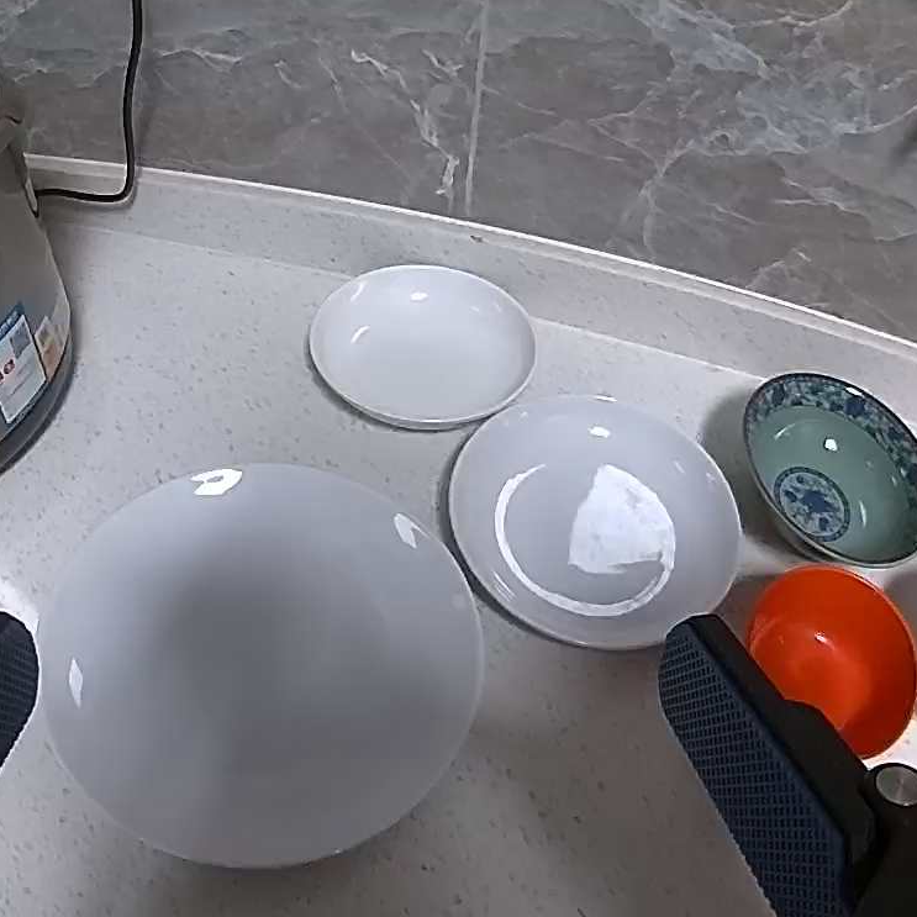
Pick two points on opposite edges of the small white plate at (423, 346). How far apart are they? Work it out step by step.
Real size ≈ 15.3 cm
Edge pixels: (307, 348), (536, 348)
Size in pixels = 536 − 307 = 229 px
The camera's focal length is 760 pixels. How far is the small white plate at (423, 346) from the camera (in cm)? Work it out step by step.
Distance from the camera = focal length × real size / size in pixels = 760 × 15.3 / 229 = 50.8 cm
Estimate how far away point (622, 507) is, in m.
0.416
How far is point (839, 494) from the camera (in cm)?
41.3
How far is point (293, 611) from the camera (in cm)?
37.5
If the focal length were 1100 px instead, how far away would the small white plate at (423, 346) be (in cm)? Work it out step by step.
Distance from the camera = focal length × real size / size in pixels = 1100 × 15.3 / 229 = 73.5 cm
